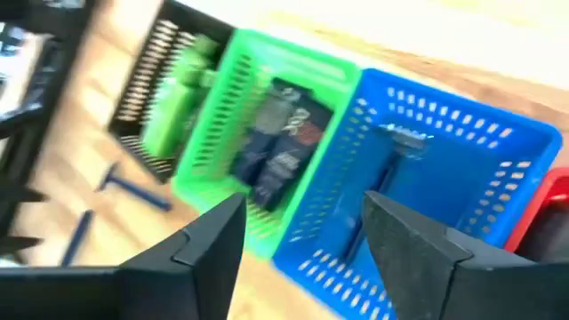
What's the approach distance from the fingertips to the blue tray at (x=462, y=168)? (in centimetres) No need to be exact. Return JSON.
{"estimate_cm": 10}

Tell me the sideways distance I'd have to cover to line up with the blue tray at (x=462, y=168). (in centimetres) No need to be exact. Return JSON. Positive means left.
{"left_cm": -12}

